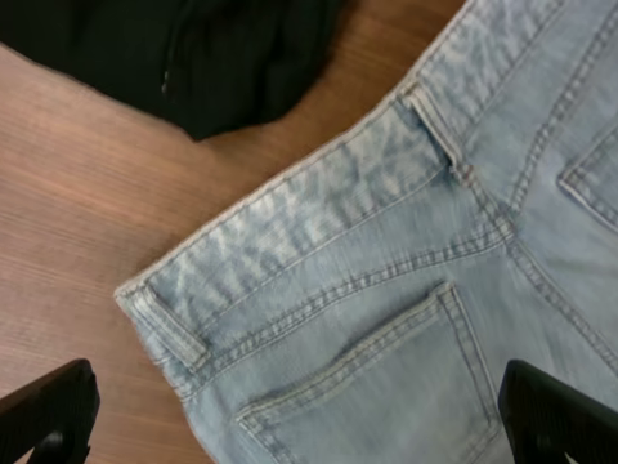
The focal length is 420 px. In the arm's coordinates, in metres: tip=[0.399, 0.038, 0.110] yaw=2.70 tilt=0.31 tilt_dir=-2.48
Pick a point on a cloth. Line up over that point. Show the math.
Cloth: pixel (483, 237)
Going straight down, the gripper lands at: (267, 258)
Error right in the picture ≈ 0.117 m
Error up in the picture ≈ 0.008 m
Picture right, in the arm's axes = (cos(yaw), sin(yaw)) = (cos(2.70), sin(2.70)) = (-0.904, 0.427)
Picture up, in the arm's axes = (-sin(yaw), cos(yaw)) = (-0.427, -0.904)
Move = error right * picture right + error up * picture up = 0.117 * (-0.904, 0.427) + 0.008 * (-0.427, -0.904) = (-0.109, 0.043) m
Target = tip + move = (0.399, 0.038) + (-0.109, 0.043) = (0.290, 0.081) m
Length of the move = sqrt((-0.109)^2 + 0.043^2) = 0.117 m
Lined up before moving (within 0.02 m)? 0.117 >= 0.02, so no
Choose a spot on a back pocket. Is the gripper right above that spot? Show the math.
Back pocket: pixel (394, 406)
Going straight down, the gripper lands at: (267, 258)
Error right in the picture ≈ 0.072 m
Error up in the picture ≈ -0.091 m
Picture right, in the arm's axes = (cos(yaw), sin(yaw)) = (cos(2.70), sin(2.70)) = (-0.904, 0.427)
Picture up, in the arm's axes = (-sin(yaw), cos(yaw)) = (-0.427, -0.904)
Move = error right * picture right + error up * picture up = 0.072 * (-0.904, 0.427) + (-0.091) * (-0.427, -0.904) = (-0.026, 0.113) m
Target = tip + move = (0.399, 0.038) + (-0.026, 0.113) = (0.373, 0.151) m
Length of the move = sqrt((-0.026)^2 + 0.113^2) = 0.116 m
Lined up (within 0.02 m)? 0.116 >= 0.02, so no
